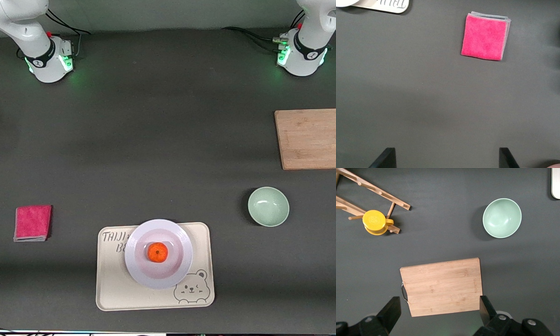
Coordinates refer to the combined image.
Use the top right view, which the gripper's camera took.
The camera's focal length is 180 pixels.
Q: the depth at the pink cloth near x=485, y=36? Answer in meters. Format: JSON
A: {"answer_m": 0.503}
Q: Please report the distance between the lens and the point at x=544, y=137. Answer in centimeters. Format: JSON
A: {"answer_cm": 53.6}
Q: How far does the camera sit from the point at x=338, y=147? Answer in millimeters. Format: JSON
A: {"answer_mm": 659}
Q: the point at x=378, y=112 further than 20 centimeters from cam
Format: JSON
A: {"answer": true}
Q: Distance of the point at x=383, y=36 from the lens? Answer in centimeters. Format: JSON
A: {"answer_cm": 56.5}
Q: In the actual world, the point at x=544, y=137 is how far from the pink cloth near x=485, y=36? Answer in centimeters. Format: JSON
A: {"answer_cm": 36.6}
